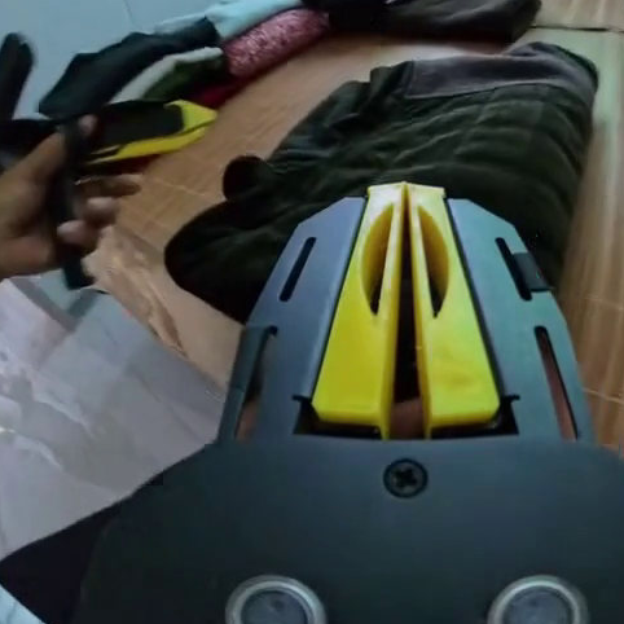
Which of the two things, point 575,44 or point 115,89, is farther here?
point 115,89

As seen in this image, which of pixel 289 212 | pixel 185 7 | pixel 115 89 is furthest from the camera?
pixel 185 7

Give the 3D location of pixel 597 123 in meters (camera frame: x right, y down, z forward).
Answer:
(0.373, -0.234, 0.329)

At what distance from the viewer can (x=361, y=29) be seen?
813mm

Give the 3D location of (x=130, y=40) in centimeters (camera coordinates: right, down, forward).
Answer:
(-54.0, -64.8, 74.5)

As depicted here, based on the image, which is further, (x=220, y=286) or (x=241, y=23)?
(x=241, y=23)

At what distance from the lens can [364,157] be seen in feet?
1.145

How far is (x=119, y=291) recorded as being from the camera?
29.24 inches

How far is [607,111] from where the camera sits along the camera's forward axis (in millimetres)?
331

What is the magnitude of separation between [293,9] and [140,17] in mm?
1076

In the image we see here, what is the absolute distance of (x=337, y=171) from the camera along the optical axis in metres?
0.355

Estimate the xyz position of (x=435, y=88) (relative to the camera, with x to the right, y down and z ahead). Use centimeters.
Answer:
(14.5, -27.5, 37.2)

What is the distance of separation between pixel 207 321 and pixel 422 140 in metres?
0.328

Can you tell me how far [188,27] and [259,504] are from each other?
1051 mm

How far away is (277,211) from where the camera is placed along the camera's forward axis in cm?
35.4

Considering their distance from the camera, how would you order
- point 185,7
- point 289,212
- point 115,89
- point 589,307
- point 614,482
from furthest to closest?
point 185,7 > point 115,89 > point 289,212 > point 589,307 > point 614,482

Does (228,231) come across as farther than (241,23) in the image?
No

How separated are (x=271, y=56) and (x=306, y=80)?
0.242m

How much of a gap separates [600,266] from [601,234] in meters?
0.039

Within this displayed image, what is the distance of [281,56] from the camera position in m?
0.892

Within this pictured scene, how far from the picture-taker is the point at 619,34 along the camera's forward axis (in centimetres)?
42.1

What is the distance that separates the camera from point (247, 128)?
68.5 cm

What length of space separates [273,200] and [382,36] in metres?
0.771
